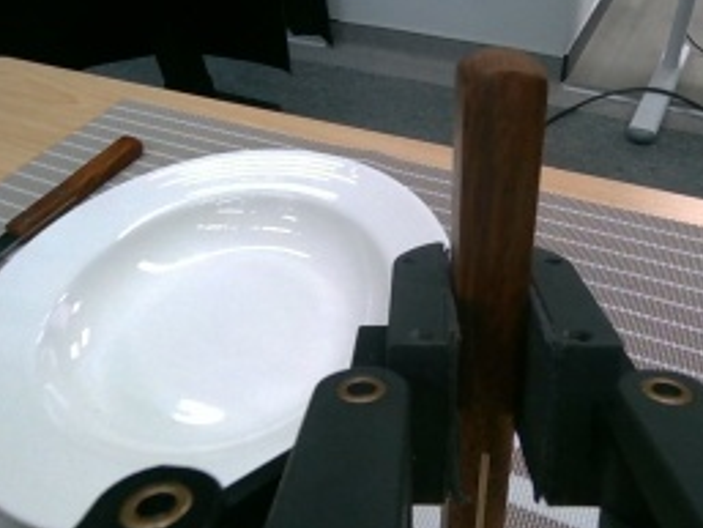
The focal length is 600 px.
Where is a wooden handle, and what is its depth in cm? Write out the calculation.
Location: (102, 168)
Edges: (15, 234), (139, 140)
Apparent size = sqrt((139 - 15)^2 + (234 - 140)^2) = 156 px
Real size ≈ 9.6 cm
Distance from the camera = focal length * real size / apparent size = 600 * 9.6 / 156 = 36.9 cm
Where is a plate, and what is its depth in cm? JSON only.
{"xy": [160, 329], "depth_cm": 28.2}
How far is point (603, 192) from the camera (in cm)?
34.9
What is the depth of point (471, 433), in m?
0.092
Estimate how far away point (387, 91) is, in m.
1.668
